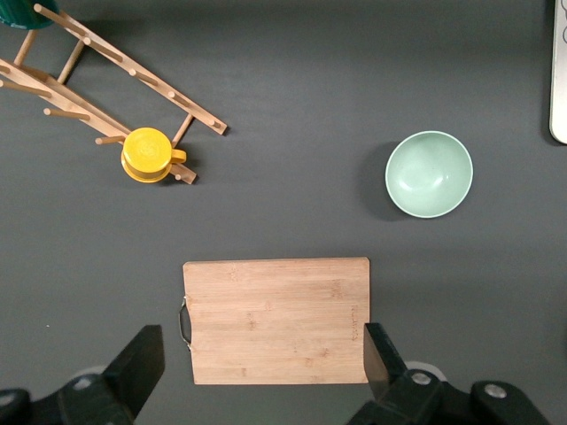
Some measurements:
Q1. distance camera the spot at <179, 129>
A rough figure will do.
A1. Looks like 0.58 metres.

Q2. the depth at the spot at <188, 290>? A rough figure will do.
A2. About 0.62 metres from the camera.

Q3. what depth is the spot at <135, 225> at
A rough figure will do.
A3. About 0.62 metres from the camera.

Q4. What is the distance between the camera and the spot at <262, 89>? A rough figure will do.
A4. It's roughly 0.58 metres from the lens.

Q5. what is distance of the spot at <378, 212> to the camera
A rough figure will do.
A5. Around 0.60 metres.

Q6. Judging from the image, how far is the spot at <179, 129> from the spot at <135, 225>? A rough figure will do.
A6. Approximately 0.19 metres.

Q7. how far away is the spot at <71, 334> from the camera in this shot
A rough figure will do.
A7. It's roughly 0.66 metres from the lens.

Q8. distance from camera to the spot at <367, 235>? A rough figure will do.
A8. 0.61 metres.

